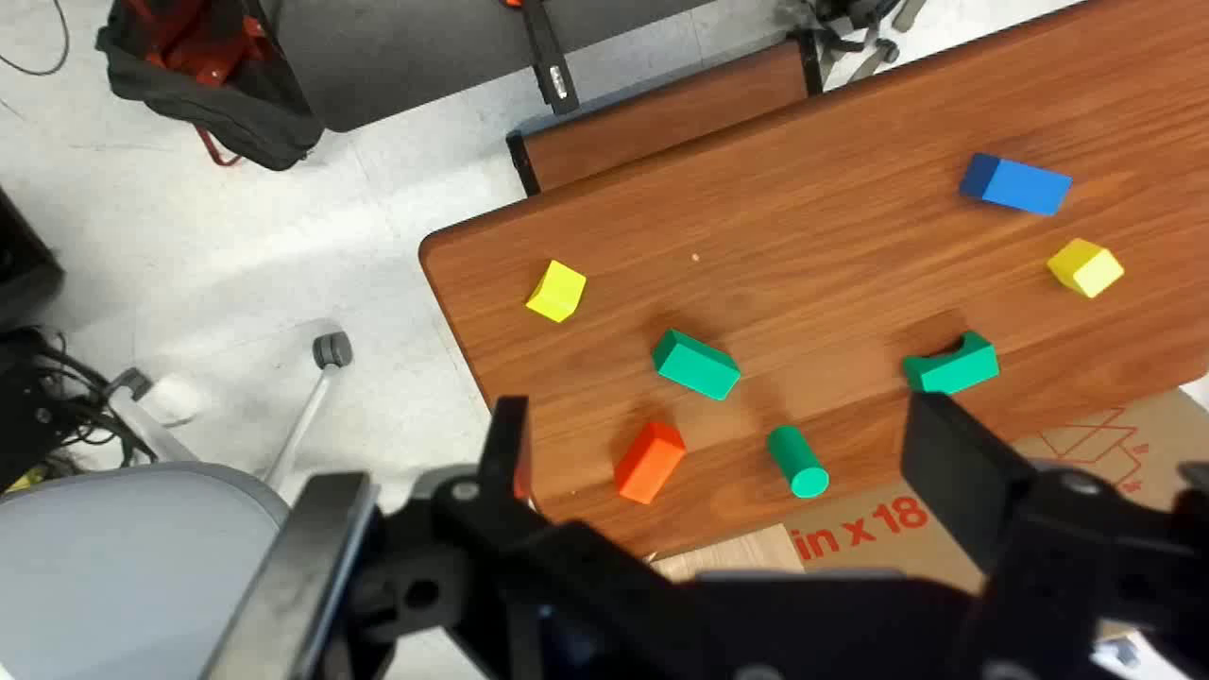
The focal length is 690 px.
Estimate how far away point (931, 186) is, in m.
0.522
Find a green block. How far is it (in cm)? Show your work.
Position in the image: (699, 366)
Opposite edges: (656, 347), (734, 383)
Size in pixels = sqrt((734 - 656)**2 + (383 - 347)**2) = 86 px
Actual size ~ 6.8 cm
Distance = focal length * actual size / size in pixels = 690 * 6.8 / 86 = 54.6 cm
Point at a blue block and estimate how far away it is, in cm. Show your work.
Position in the image: (1005, 182)
Opposite edges: (966, 172), (1063, 197)
Size in pixels = sqrt((1063 - 966)**2 + (197 - 172)**2) = 100 px
Actual size ~ 6.9 cm
Distance = focal length * actual size / size in pixels = 690 * 6.9 / 100 = 47.6 cm
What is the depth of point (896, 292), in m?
0.559
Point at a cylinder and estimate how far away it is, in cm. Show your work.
Position in the image: (808, 478)
Opposite edges: (777, 428), (817, 495)
Size in pixels = sqrt((817 - 777)**2 + (495 - 428)**2) = 78 px
Actual size ~ 6.5 cm
Distance = focal length * actual size / size in pixels = 690 * 6.5 / 78 = 57.5 cm
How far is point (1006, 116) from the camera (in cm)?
50.5
